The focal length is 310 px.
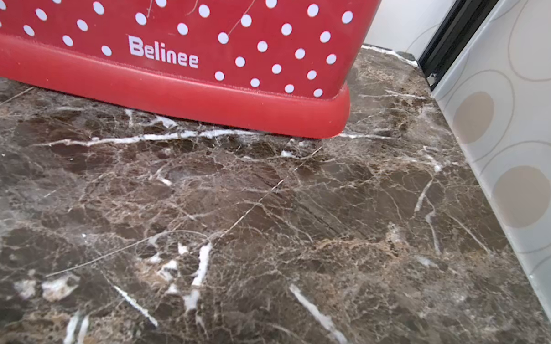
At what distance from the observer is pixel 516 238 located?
1.035 feet

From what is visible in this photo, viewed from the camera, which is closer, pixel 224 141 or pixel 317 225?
pixel 317 225

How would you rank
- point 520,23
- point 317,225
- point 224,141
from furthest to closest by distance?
point 520,23, point 224,141, point 317,225

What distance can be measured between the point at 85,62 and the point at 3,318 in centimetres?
14.7

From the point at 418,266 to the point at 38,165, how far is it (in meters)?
0.26

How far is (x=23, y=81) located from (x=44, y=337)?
0.533 ft

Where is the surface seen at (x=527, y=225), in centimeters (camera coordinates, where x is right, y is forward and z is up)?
(24.0, 30.9, -5.0)

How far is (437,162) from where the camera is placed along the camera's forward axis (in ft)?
0.94

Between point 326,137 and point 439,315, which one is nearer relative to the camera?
point 439,315

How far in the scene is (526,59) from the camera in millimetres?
346

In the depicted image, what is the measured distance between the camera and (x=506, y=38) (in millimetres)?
372

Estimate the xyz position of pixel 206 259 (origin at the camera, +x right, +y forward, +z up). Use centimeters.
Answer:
(-4.1, 17.5, -4.9)

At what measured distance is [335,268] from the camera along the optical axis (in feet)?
0.63

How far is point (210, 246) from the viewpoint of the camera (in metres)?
0.18

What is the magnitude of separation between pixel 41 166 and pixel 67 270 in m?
0.07

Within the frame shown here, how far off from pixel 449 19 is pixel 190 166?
15.10 inches

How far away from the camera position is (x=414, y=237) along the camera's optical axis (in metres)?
0.23

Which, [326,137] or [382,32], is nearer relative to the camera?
[326,137]

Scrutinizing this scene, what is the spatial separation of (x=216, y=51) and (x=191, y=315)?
147 millimetres

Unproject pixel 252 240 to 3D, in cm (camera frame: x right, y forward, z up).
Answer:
(-1.5, 19.0, -4.1)

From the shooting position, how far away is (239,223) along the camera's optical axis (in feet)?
0.64

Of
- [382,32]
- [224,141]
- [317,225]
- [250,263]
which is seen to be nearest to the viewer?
[250,263]

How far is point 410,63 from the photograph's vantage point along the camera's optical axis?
1.298ft
